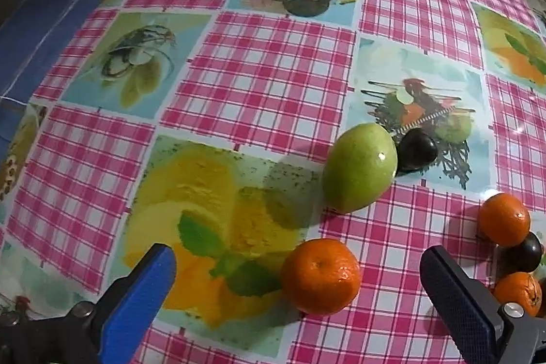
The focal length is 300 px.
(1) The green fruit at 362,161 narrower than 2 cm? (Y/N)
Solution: N.
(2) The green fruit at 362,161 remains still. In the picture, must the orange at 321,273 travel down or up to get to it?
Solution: Up.
